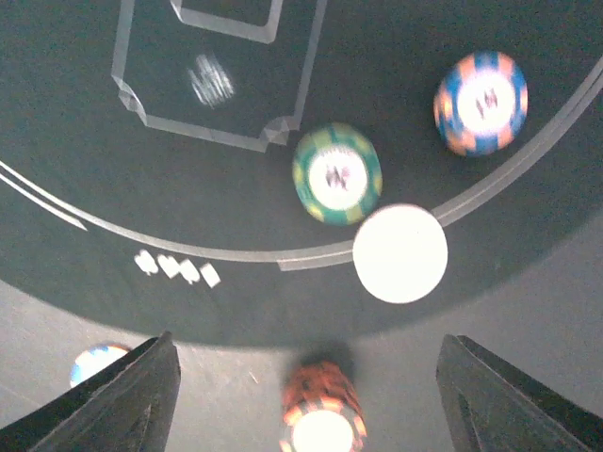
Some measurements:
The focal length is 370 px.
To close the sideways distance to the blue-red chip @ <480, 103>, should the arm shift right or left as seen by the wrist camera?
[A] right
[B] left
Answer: A
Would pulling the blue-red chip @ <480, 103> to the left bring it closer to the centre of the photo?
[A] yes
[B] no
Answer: A
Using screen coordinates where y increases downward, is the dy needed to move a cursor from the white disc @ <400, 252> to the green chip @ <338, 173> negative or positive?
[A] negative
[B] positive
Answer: A
